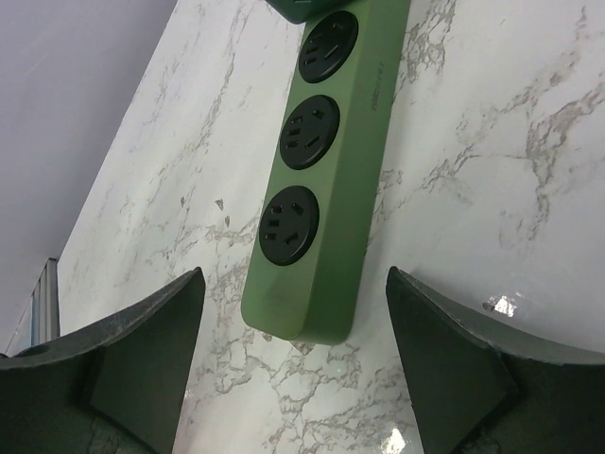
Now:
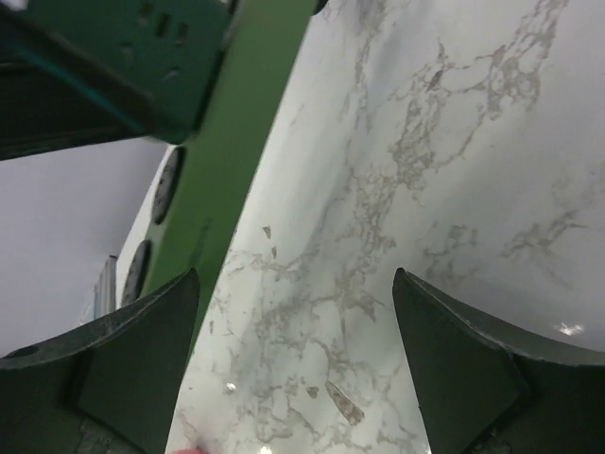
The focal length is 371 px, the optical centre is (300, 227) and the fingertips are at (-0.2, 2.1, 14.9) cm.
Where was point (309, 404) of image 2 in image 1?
[265, 347]
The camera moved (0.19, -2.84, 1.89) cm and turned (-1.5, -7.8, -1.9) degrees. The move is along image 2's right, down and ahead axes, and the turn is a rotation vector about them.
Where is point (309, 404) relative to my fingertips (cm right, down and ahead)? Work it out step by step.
Match in image 1: (265, 347)
Lens distortion: small
Without the rotation = (265, 347) rotated by (1.5, 7.8, 1.9) degrees = (312, 335)
Shift in y = 335 - 404 = -69 px
Pixels from centre = 335 - 227 = 108 px
Depth = (focal length · move down - pixels from centre · move ahead) / shift = (371 · (-2.84) - 108 · 1.89) / (-69) = (-1053.64 - 204.12) / (-69) = -1257.76 / (-69) = 18.2 cm
Right of the camera = (x - centre x) · depth / focal length = (309 - 300) · 18.2 / 371 = 0.4 cm
Down from the camera = (y - centre y) · depth / focal length = (404 - 227) · 18.2 / 371 = 8.7 cm
Offset = (right, down, depth) - fingertips = (0.4, 8.7, 18.2) - (-0.2, 2.1, 14.9) = (0.6, 6.6, 3.3) cm
Between the fingers? no
